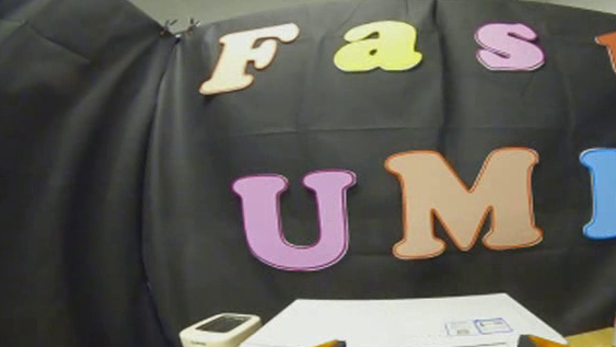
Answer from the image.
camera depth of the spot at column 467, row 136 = 692 mm.
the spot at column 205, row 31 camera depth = 955 mm.
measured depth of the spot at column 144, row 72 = 948 mm.
